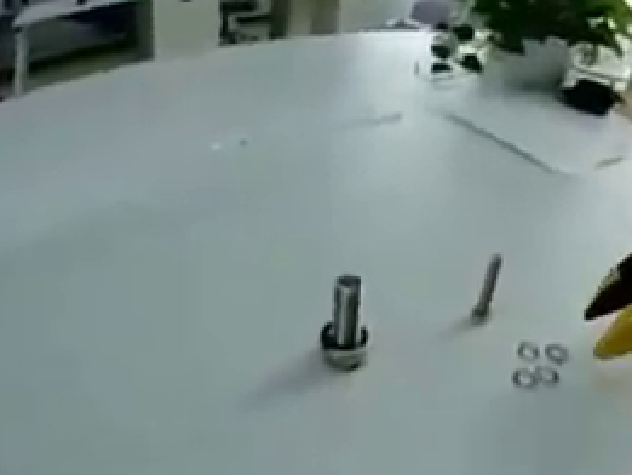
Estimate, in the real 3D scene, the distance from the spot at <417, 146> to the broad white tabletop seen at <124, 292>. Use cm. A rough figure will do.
Roughly 44 cm.
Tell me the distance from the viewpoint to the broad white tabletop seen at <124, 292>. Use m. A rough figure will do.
Roughly 0.43 m.
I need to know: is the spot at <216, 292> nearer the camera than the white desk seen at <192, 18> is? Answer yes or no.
Yes.
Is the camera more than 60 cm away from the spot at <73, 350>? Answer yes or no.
No.
